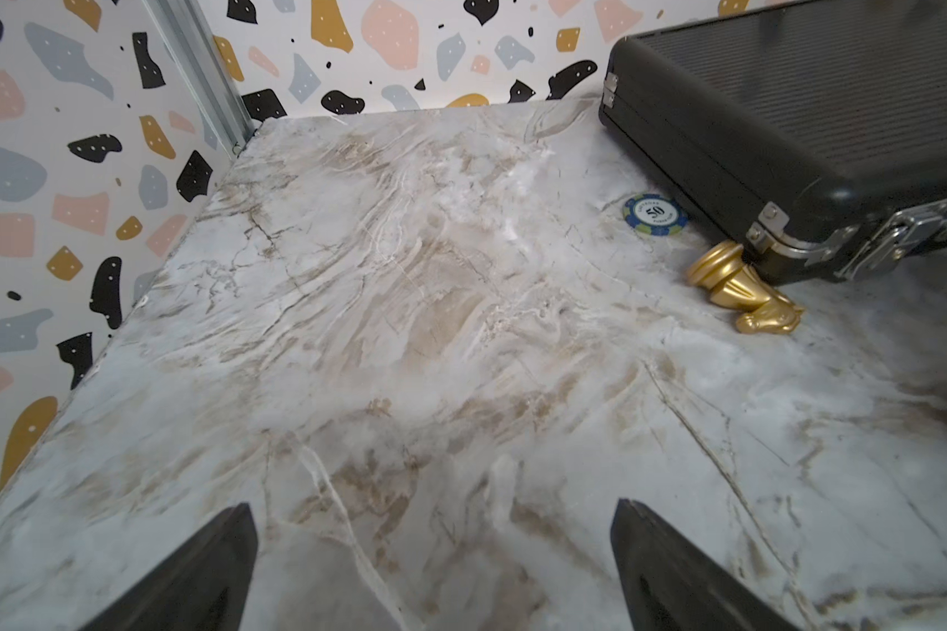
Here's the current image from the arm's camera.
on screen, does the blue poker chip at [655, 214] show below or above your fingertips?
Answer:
above
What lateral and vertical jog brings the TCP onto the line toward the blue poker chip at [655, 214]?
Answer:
15.8 cm right, 2.6 cm up
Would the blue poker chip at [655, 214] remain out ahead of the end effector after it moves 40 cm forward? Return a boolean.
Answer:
false
